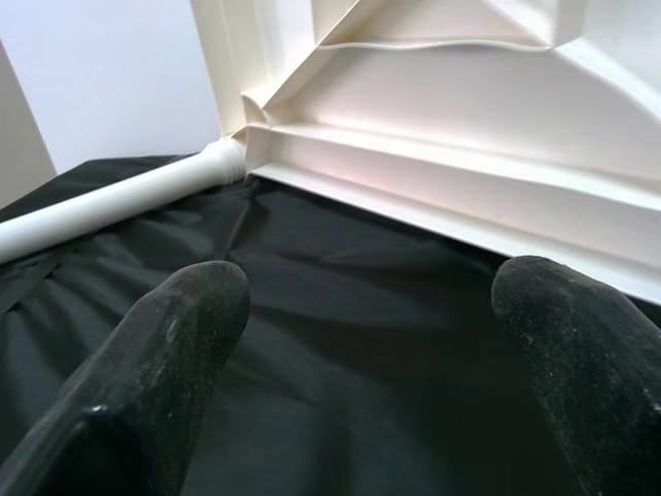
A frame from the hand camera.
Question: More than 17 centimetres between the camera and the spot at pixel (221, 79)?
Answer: yes

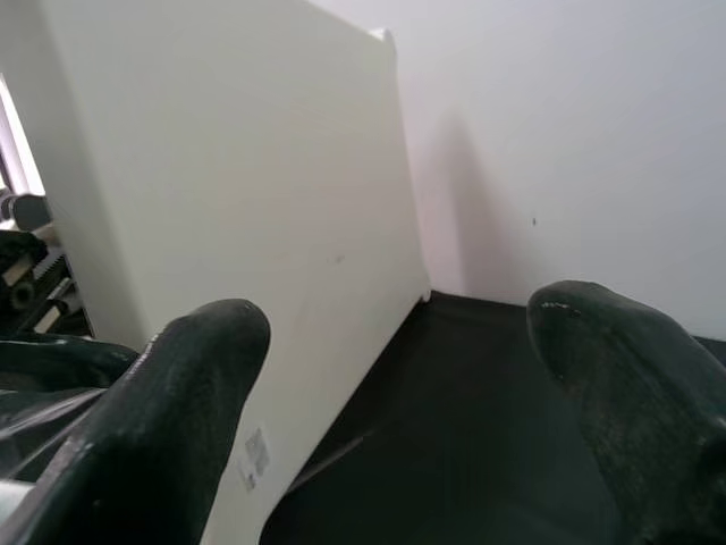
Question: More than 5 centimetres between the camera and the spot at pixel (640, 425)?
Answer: yes

